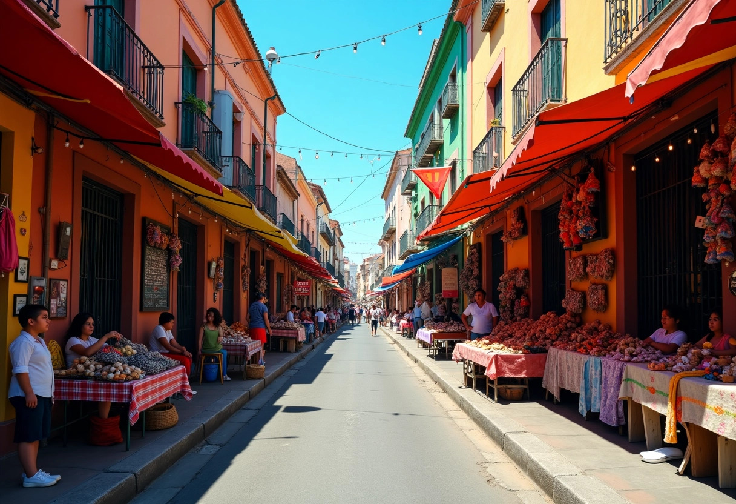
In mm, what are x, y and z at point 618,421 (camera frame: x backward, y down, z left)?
(-6242, 1841, -2714)

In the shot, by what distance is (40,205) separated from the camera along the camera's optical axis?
20.6 ft

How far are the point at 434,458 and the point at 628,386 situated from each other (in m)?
2.14

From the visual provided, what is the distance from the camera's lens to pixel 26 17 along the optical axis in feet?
11.9

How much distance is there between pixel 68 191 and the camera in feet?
22.5

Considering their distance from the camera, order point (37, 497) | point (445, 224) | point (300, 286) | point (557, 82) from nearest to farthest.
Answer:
point (37, 497) → point (557, 82) → point (445, 224) → point (300, 286)

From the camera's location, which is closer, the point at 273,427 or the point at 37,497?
the point at 37,497

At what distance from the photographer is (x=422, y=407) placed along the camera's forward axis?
30.3ft

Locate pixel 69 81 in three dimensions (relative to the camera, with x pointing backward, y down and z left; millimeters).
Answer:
(-4895, -1449, 2539)

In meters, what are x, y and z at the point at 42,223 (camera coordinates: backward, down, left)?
(-6.30, -0.31, 3.56)

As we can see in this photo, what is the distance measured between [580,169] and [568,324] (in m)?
2.40

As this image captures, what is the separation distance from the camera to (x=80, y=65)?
4.36m

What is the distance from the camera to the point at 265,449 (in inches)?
256

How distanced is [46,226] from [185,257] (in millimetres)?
6149

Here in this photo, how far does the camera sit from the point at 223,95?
534 inches

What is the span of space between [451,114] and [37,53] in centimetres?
1617

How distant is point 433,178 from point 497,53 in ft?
16.2

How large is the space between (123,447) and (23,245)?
2315mm

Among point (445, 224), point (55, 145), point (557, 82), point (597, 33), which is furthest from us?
point (445, 224)

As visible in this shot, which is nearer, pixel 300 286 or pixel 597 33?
pixel 597 33

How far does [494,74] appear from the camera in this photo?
47.3 feet

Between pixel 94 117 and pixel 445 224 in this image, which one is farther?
pixel 445 224

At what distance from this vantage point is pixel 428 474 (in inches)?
217
